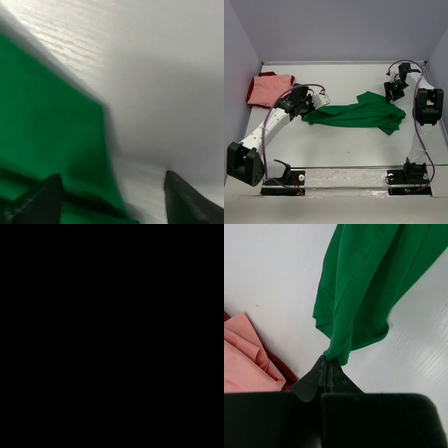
distance from camera to the spot at x=216, y=196: 145 mm
depth reading for the spot at x=182, y=99: 125 mm
closer: the spot at x=43, y=120 or the spot at x=183, y=33: the spot at x=183, y=33
the spot at x=160, y=118 camera depth: 133 mm
the spot at x=13, y=12 depth value: 127 mm
